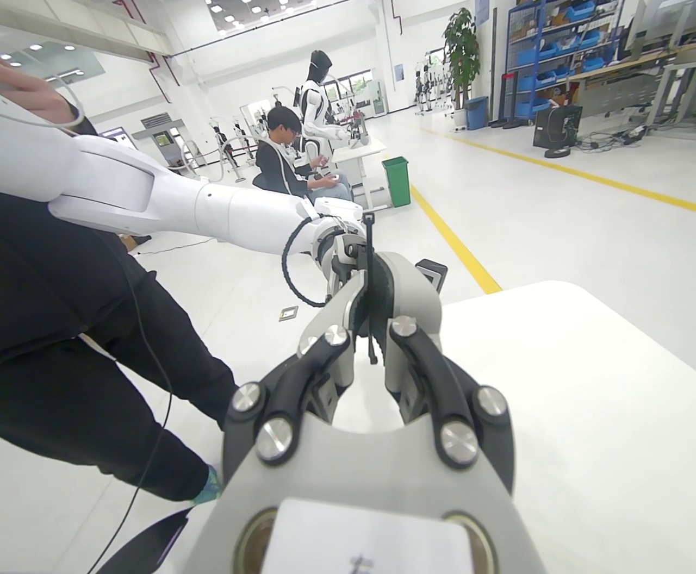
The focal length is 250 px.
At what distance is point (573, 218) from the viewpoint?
182.2cm

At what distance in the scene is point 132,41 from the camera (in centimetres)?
424.8

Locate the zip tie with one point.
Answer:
[370, 255]

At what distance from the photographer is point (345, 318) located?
9.5 cm

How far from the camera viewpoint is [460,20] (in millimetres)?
3957

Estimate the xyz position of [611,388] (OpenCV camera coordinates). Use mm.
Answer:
(339, 168, 338)

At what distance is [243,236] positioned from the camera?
0.36m

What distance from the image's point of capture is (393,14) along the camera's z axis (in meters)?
5.12

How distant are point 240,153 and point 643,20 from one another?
6.22 meters

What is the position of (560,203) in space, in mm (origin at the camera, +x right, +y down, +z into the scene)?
(1609, -544, 2028)

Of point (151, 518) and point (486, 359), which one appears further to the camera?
point (151, 518)

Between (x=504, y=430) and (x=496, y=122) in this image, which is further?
(x=496, y=122)

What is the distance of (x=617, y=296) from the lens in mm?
1220

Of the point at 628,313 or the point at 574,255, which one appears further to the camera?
the point at 574,255

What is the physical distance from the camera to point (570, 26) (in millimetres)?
3420

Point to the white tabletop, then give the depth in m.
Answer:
(544, 370), 0.376 m

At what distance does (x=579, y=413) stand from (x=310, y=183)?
2104 millimetres

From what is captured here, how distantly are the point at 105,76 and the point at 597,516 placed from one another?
771.4 centimetres

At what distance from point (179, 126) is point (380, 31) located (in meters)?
4.80
